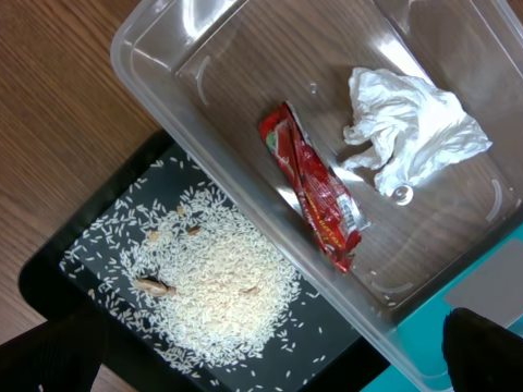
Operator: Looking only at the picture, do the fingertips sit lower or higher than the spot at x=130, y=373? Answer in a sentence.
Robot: The fingertips are higher in the picture.
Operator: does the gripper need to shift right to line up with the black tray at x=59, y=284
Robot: nope
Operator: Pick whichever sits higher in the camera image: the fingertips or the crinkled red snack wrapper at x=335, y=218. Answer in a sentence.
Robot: In the camera image, the crinkled red snack wrapper at x=335, y=218 appears higher than the fingertips.
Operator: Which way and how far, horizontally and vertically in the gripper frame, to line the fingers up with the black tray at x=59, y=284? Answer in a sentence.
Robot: Shift 190 mm left and 130 mm down.
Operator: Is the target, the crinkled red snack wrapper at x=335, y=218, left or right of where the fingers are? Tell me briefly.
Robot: Right, judging by the image.
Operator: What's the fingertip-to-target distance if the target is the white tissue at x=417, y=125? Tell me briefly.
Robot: Close to 198 mm.
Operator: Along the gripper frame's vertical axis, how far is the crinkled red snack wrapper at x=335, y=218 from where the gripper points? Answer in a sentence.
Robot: It's 71 mm down.
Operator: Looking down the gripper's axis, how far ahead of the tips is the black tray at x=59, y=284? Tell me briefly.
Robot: Roughly 169 mm.
